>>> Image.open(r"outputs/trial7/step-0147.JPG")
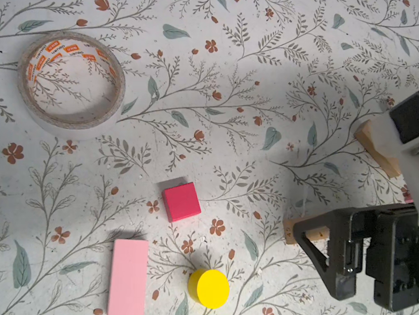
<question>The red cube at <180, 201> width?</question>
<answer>Probably around 3.2 centimetres.</answer>
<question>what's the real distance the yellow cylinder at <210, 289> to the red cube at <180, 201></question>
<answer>It's about 7.8 centimetres.</answer>
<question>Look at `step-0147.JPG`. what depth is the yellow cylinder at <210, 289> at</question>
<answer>Close to 23.9 centimetres.</answer>
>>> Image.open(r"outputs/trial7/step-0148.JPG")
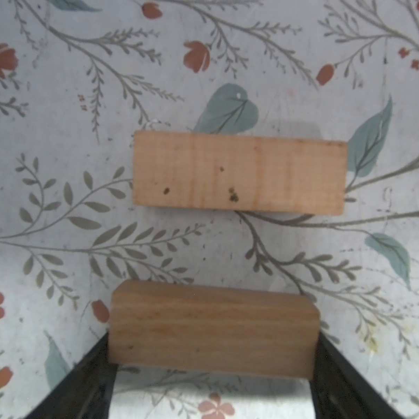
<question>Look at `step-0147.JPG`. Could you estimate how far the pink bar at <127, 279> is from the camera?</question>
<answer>Roughly 23.6 centimetres from the viewpoint.</answer>
